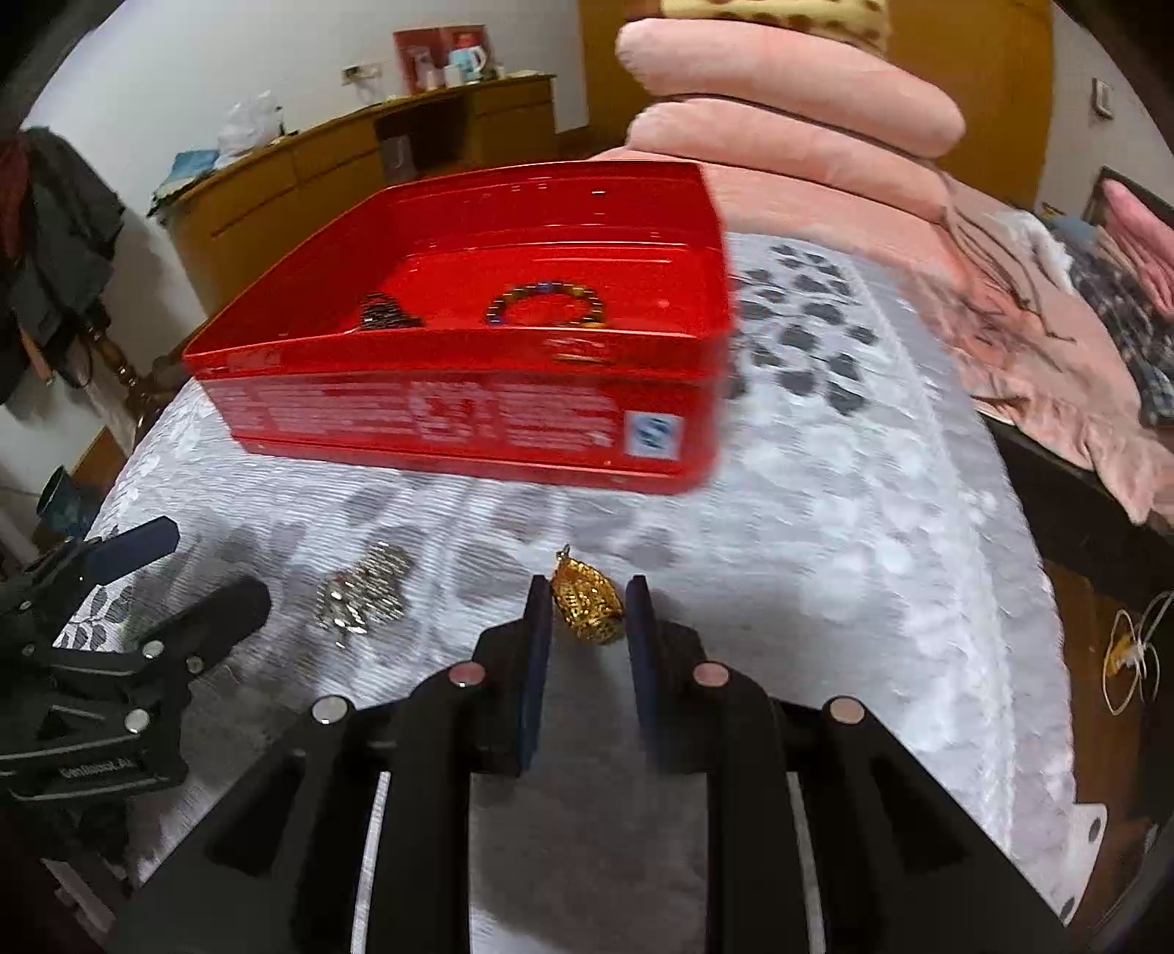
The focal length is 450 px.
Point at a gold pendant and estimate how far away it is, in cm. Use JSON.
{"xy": [587, 605], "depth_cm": 12.2}
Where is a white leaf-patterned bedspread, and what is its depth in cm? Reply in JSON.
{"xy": [843, 529], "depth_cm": 14.5}
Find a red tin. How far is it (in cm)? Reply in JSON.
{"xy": [469, 422], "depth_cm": 14.7}
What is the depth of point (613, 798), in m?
0.100
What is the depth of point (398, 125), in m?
1.356
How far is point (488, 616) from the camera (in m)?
0.137
